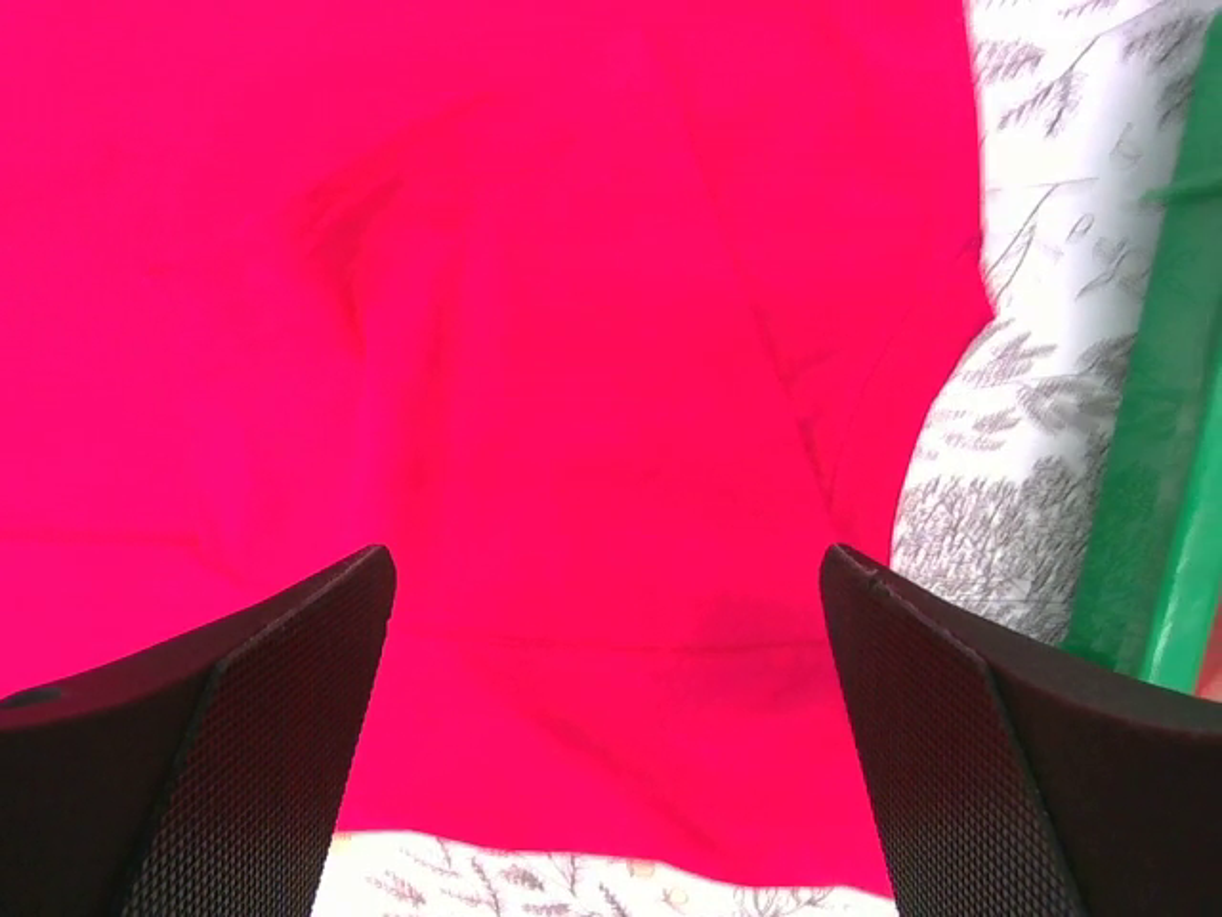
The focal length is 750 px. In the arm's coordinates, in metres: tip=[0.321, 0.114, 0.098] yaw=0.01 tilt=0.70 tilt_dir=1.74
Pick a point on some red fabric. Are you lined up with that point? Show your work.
Red fabric: at (583, 304)
Where the gripper would land, going straight down: (643, 479)
Error right in the image ≈ -0.018 m
Error up in the image ≈ 0.052 m
Image right, in the arm's axes = (cos(yaw), sin(yaw)) = (cos(0.01), sin(0.01)) = (1.000, 0.010)
Image up, in the arm's axes = (-sin(yaw), cos(yaw)) = (-0.010, 1.000)
Move = error right × image right + error up × image up = -0.018 × (1.000, 0.010) + 0.052 × (-0.010, 1.000) = (-0.019, 0.052) m
New position = tip + move = (0.321, 0.114) + (-0.019, 0.052) = (0.302, 0.166) m
Length of the move = √((-0.019)² + 0.052²) = 0.055 m
Lined up (within 0.02 m)? 0.055 ≥ 0.02, so no
